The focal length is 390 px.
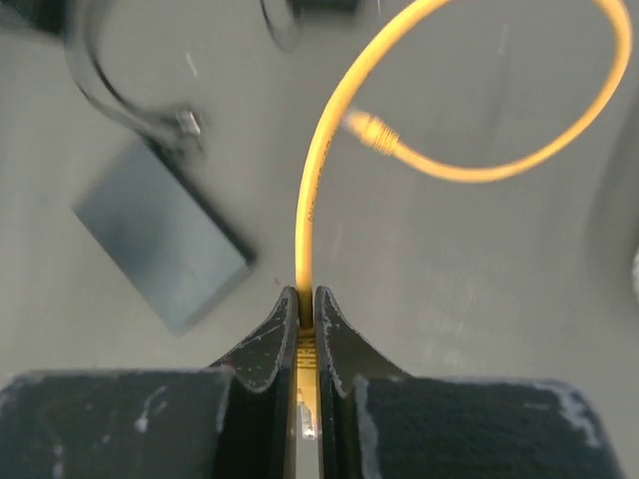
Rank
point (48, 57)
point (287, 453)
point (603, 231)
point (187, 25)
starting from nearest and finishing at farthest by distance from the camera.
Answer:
point (287, 453) → point (603, 231) → point (187, 25) → point (48, 57)

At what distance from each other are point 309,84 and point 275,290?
19.1 centimetres

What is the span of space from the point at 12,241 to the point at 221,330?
253mm

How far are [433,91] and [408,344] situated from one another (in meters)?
0.22

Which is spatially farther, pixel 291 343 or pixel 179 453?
pixel 291 343

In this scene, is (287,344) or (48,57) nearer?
(287,344)

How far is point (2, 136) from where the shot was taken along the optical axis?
41.2 cm

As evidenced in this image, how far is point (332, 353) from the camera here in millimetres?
85

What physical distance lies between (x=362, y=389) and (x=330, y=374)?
0.04m

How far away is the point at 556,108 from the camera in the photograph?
0.32m

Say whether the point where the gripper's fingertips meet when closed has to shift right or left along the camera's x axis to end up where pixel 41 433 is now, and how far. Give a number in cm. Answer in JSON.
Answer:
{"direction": "left", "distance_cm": 1.8}

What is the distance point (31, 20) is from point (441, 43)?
0.37 meters

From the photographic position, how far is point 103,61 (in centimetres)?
38.9

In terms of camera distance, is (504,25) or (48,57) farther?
(48,57)

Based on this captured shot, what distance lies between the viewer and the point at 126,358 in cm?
39.5

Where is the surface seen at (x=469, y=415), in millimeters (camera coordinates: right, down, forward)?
(12, 14, 32)

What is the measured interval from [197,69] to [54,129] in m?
0.17

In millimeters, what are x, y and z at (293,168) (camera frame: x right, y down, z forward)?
(-24, -68, 359)

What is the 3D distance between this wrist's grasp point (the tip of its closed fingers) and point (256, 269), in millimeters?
226

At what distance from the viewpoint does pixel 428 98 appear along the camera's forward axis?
1.104ft

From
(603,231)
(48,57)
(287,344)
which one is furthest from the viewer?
(48,57)

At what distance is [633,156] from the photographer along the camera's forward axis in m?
0.31

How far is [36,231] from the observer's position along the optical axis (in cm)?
40.9

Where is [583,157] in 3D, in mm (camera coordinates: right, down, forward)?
(216, -70, 316)

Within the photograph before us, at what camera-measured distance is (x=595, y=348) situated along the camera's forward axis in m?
0.32

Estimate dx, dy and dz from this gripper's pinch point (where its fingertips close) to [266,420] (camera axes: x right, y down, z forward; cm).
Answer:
(-0.3, 0.1, -10.3)

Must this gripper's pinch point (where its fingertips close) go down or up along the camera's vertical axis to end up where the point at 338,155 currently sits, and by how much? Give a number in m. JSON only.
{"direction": "up", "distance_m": 0.099}
